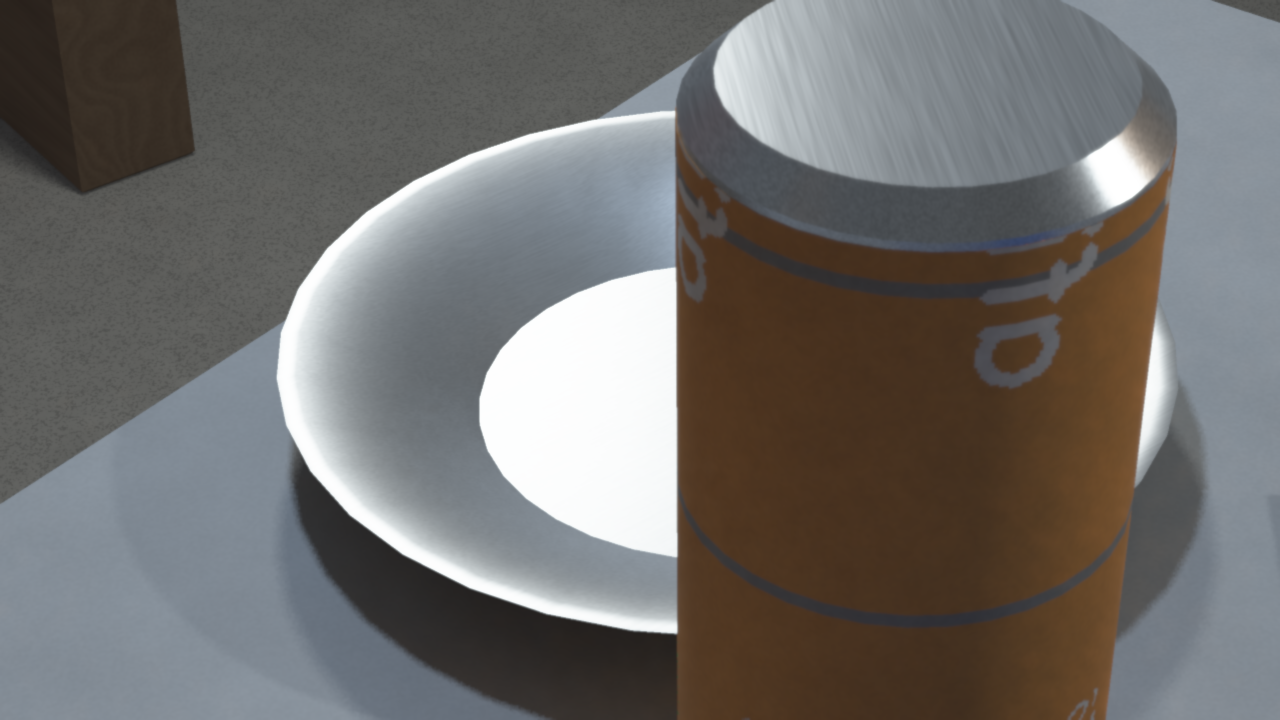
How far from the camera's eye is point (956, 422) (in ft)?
0.91

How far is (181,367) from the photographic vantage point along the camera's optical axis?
1920 millimetres

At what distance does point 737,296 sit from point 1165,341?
18.1 centimetres

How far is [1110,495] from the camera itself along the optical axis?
0.972 ft

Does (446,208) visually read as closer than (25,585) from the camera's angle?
No

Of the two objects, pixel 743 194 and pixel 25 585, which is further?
pixel 25 585

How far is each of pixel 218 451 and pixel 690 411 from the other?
0.560ft

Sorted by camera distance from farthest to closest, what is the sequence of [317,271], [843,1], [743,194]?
[317,271] > [843,1] > [743,194]

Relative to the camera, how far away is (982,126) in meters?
0.27

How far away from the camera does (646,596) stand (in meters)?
0.40

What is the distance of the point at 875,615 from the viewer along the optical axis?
29.3 cm

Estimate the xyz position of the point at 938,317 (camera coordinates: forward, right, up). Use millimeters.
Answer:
(269, 30, 4)

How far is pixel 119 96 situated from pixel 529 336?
167.1cm

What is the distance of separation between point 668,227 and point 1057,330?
0.724 feet

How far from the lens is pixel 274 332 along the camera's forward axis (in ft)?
1.57

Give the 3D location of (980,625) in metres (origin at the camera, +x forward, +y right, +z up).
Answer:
(0.295, 0.037, -0.029)

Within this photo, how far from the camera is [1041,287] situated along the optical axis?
0.27 meters

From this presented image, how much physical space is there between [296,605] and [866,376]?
167mm

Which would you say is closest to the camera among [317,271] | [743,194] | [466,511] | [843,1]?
[743,194]

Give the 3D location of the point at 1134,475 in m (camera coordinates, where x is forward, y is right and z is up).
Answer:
(0.305, 0.056, -0.013)

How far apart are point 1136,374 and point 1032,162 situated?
0.110 ft

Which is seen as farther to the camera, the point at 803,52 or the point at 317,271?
the point at 317,271

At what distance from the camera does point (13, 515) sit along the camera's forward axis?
0.44 metres
